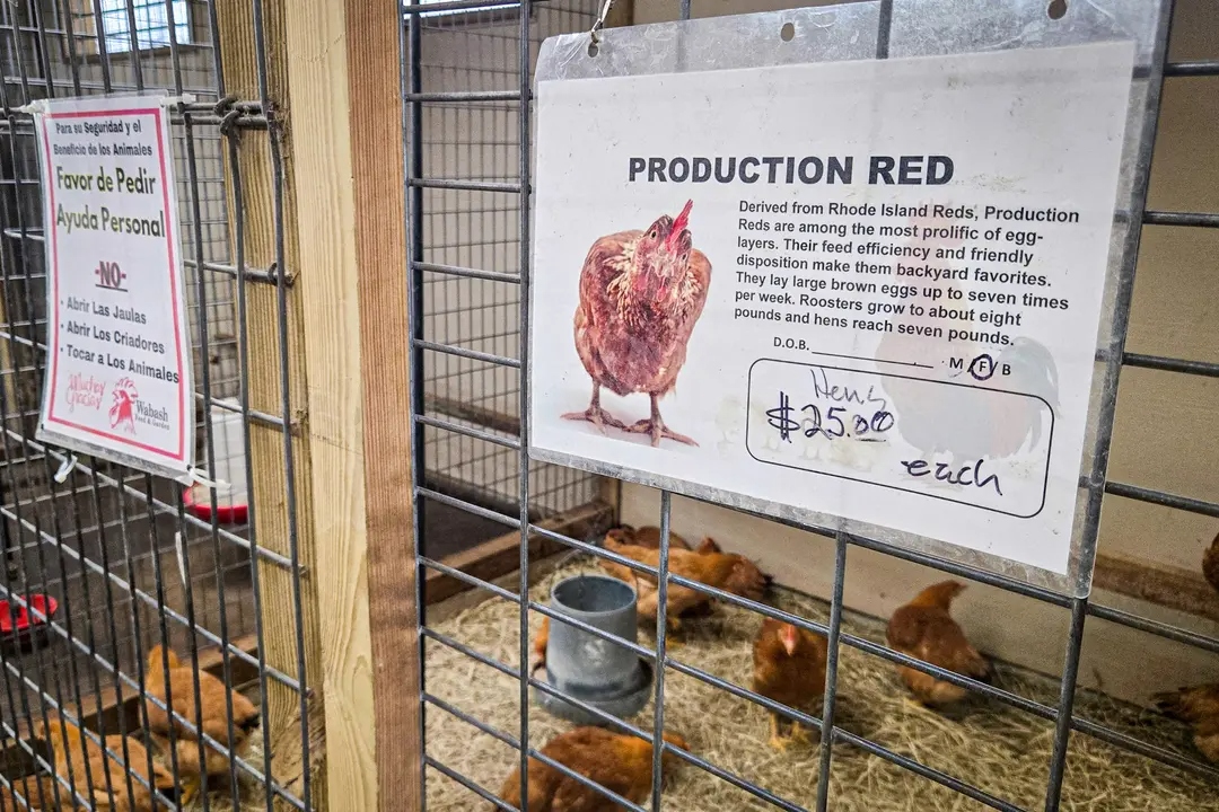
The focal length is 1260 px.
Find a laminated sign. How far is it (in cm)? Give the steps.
Position in the image: (832, 284)
Endpoints: (534, 270), (1099, 303)
Size in pixels = sqrt((1099 - 534)**2 + (303 - 270)**2) = 566 px
Physical size ~ 29.2 cm
Distance = focal length * physical size / size in pixels = 1260 * 29.2 / 566 = 65.0 cm
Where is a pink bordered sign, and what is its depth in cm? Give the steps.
Position in the image: (115, 287)
Endpoints: (101, 100), (133, 465)
Size in pixels = sqrt((133 - 101)**2 + (465 - 100)**2) = 366 px
Physical size ~ 28.0 cm
Distance = focal length * physical size / size in pixels = 1260 * 28.0 / 366 = 96.4 cm
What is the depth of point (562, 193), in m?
0.75
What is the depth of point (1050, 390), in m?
0.61
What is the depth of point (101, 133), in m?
0.94
